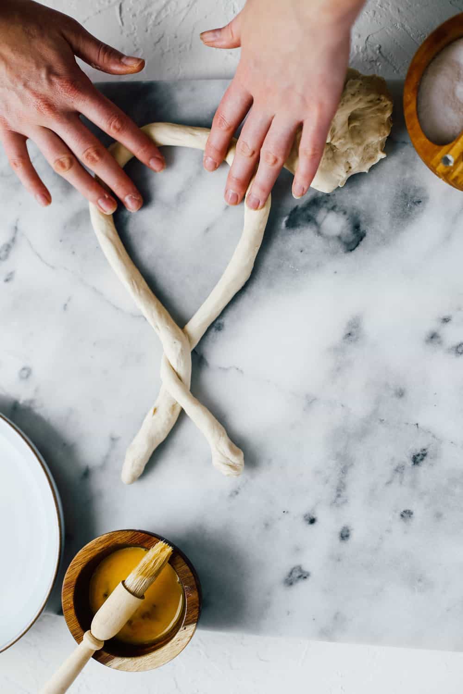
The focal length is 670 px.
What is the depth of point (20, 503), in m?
0.58
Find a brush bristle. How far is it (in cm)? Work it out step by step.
Pixel: (148, 569)
Edge pixels: (130, 592), (167, 544)
Size in pixels = √((167 - 130)² + (592 - 544)²) = 61 px
Physical size ≈ 4.6 cm
Depth = focal length · physical size / size in pixels = 670 · 4.6 / 61 = 50.5 cm
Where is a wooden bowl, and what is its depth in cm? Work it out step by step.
Pixel: (85, 615)
Edge pixels: (77, 554), (180, 651)
Size in pixels = √((180 - 77)² + (651 - 554)²) = 141 px
Physical size ≈ 11.3 cm
Depth = focal length · physical size / size in pixels = 670 · 11.3 / 141 = 53.7 cm
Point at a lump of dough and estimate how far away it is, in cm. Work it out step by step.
Pixel: (353, 132)
Edge pixels: (321, 191), (381, 77)
Size in pixels = √((381 - 321)² + (191 - 77)²) = 129 px
Physical size ≈ 9.8 cm
Depth = focal length · physical size / size in pixels = 670 · 9.8 / 129 = 50.9 cm
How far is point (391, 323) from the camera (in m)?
0.55
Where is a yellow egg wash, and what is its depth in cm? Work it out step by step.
Pixel: (153, 601)
Edge pixels: (102, 560), (172, 628)
Size in pixels = √((172 - 102)² + (628 - 560)²) = 98 px
Physical size ≈ 7.9 cm
Depth = focal length · physical size / size in pixels = 670 · 7.9 / 98 = 54.0 cm
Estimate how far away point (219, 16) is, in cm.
56.5
